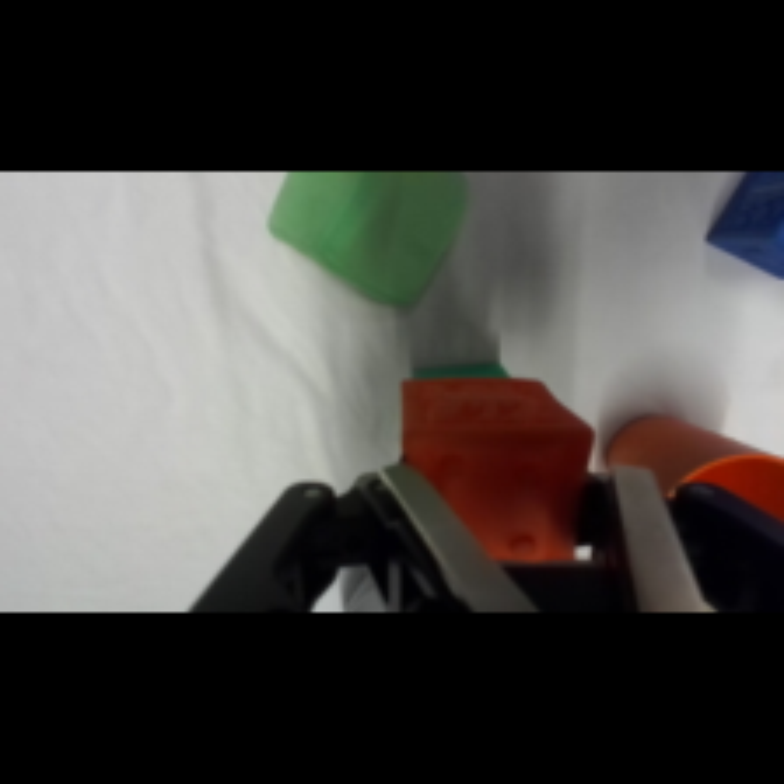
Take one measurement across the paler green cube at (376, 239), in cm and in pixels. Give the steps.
Real size: about 9.2 cm
Endpoints: (285, 239), (453, 239)
Size in pixels = 453 - 285 = 168 px
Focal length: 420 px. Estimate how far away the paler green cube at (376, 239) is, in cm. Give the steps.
Distance from the camera = focal length * real size / size in pixels = 420 * 9.2 / 168 = 23.0 cm
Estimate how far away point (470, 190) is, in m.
0.25
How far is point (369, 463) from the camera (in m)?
0.30
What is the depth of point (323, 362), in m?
0.28
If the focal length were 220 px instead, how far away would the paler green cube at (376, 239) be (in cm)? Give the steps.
Distance from the camera = focal length * real size / size in pixels = 220 * 9.2 / 168 = 12.0 cm
